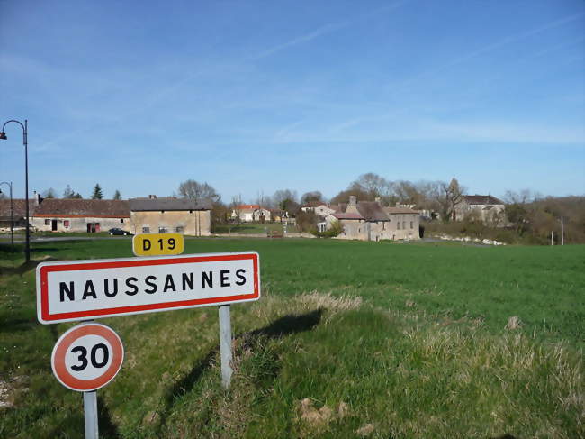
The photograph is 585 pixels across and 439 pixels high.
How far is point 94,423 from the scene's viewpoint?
2.66 meters

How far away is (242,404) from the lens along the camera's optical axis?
3.83m

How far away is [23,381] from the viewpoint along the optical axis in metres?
6.29

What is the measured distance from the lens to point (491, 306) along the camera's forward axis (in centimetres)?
1194

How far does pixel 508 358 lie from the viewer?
4.21m

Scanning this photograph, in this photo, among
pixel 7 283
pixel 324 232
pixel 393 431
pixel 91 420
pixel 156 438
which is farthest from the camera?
pixel 324 232

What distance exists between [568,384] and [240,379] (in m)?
2.85

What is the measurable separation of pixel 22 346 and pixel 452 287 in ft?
45.2

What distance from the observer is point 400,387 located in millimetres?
3898

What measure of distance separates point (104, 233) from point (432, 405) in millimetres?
81617

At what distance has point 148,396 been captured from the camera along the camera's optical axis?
5250 millimetres

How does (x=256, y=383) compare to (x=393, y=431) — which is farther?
(x=256, y=383)

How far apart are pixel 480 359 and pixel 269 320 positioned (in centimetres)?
307

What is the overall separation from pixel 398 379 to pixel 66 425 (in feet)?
12.0

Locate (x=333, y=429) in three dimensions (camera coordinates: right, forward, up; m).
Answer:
(0.33, 3.44, -1.67)

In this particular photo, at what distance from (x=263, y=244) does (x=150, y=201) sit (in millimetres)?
32746

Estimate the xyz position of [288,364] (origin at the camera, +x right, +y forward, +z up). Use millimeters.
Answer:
(-41, 4340, -1456)

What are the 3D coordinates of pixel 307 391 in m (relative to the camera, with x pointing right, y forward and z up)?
(0.14, 3.94, -1.57)

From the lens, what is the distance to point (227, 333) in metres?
3.99

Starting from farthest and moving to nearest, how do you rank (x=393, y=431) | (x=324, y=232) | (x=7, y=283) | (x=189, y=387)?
(x=324, y=232), (x=7, y=283), (x=189, y=387), (x=393, y=431)

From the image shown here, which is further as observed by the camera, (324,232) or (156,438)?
(324,232)

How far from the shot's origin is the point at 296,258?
32.6 meters

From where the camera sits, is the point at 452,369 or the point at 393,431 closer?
the point at 393,431
